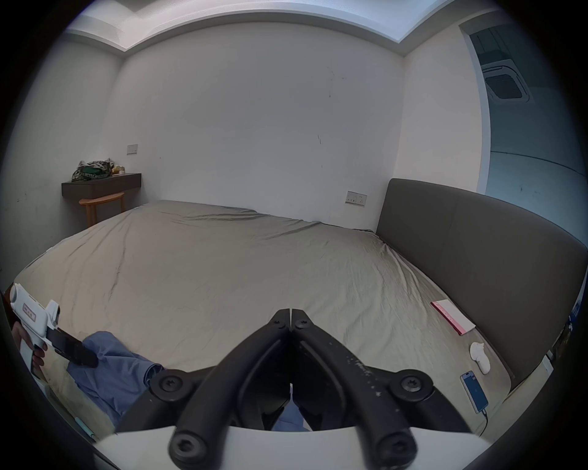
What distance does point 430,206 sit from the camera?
782 mm

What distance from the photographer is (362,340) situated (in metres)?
0.38

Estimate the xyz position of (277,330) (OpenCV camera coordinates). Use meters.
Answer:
(-0.009, 0.049, 0.081)

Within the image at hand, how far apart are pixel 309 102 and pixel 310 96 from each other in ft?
0.17

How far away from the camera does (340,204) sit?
4.474 ft

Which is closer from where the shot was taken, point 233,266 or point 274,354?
point 274,354

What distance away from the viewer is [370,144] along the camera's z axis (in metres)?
1.19

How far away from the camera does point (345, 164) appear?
1.25 metres

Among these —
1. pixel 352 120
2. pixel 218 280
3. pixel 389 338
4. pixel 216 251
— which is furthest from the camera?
pixel 352 120

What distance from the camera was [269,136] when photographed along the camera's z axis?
116.0 centimetres

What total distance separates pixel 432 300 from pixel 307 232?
0.80 metres

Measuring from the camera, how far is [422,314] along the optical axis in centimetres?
48.1

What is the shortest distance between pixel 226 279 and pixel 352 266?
0.55 metres

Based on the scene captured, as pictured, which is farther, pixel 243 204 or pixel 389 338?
pixel 243 204

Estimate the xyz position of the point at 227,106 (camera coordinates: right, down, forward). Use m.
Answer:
(-0.526, -1.013, 1.046)

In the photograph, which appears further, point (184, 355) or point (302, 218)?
point (302, 218)

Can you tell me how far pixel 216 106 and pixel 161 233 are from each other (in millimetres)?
1062

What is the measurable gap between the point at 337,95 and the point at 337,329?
150.6 cm

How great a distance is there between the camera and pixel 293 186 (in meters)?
1.30

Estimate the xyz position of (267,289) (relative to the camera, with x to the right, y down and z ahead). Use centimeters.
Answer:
(-8.3, 16.8, 52.5)

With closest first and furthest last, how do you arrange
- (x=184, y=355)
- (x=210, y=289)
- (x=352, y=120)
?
1. (x=184, y=355)
2. (x=210, y=289)
3. (x=352, y=120)

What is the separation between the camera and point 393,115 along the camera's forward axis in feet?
3.57

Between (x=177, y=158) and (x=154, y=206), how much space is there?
453 mm
